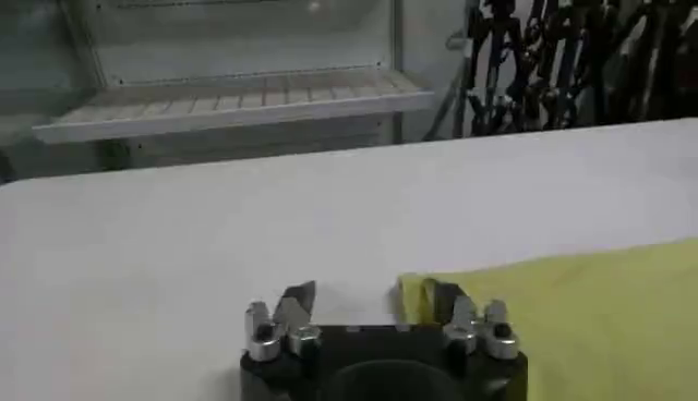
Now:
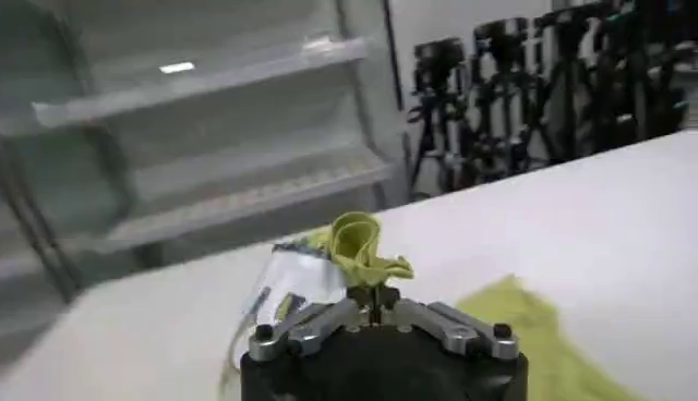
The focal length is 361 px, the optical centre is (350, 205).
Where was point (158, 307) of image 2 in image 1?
[108, 231]
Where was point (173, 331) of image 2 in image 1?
[129, 279]
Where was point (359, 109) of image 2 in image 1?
[394, 20]
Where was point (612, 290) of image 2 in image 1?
out of view
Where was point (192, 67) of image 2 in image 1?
out of view
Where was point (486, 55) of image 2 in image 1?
out of view
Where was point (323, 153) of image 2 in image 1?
[341, 68]
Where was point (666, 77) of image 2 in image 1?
out of view
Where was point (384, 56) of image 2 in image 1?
out of view
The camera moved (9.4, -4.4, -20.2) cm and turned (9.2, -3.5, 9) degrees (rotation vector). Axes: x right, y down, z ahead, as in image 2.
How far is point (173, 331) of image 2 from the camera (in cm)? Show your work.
Same point in image 1: (129, 279)
Lens distortion: small
Without the rotation = (129, 279) rotated by (-9.2, 3.5, -9) degrees = (166, 371)
Parallax in y = 371 − 331 = 40 px
Pixels from centre = 371 − 205 = 166 px
Depth = (focal length × move down − pixels from centre × move ahead) / parallax = (361 × (-4.4) − 166 × (-20.2)) / 40 = (-1588.4 − (-3353.2)) / 40 = 1764.8 / 40 = 44.1 cm
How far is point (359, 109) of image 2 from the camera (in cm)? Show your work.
Same point in image 1: (394, 20)
Lens distortion: small
Without the rotation = (394, 20) rotated by (-9.2, 3.5, -9) degrees = (389, 81)
Parallax in x = 389 − 359 = 30 px
Pixels from centre = 389 − 350 = 39 px
Depth = (focal length × move right − pixels from centre × move ahead) / parallax = (361 × 9.4 − 39 × (-20.2)) / 30 = (3393.4 − (-787.8)) / 30 = 4181.2 / 30 = 139.4 cm
